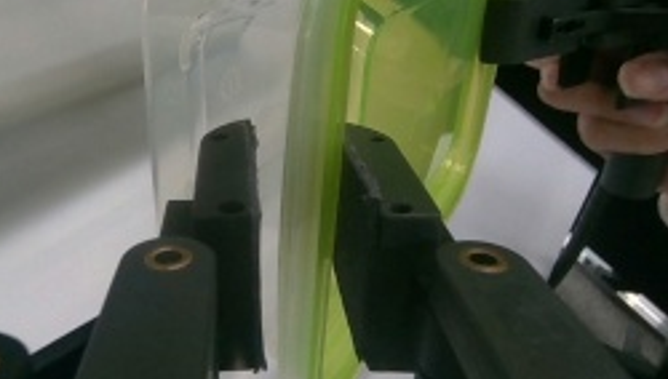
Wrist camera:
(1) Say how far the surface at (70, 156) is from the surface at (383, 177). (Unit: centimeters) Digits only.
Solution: 23.2
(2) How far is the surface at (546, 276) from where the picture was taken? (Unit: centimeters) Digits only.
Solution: 43.4
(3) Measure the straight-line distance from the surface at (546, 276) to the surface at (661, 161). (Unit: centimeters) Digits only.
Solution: 16.9
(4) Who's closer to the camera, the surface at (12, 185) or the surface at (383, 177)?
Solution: surface at (383, 177)
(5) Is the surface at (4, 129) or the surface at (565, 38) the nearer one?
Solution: surface at (565, 38)
